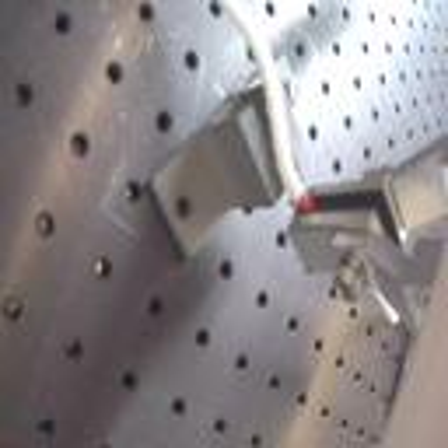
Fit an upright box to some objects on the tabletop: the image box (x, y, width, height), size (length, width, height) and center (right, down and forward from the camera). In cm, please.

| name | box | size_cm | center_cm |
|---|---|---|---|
| gray metal bracket | [150, 88, 130, 168] | [4.9, 2.9, 2.9] | [0.1, -1.5, 14.2] |

